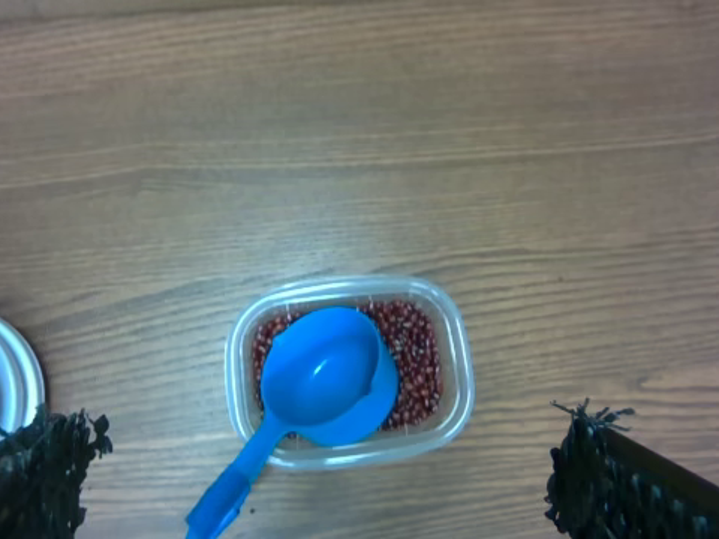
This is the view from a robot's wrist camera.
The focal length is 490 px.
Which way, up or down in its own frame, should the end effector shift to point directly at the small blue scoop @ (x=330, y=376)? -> Down
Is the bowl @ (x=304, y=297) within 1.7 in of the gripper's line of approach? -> No
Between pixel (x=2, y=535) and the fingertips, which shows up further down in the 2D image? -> Pixel (x=2, y=535)
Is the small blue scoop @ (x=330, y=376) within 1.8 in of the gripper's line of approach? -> No
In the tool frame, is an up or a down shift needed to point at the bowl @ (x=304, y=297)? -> Down
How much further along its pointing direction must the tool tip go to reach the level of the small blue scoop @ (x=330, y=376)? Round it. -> 16 cm
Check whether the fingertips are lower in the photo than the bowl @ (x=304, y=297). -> Yes
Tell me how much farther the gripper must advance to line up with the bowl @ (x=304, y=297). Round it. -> 22 cm
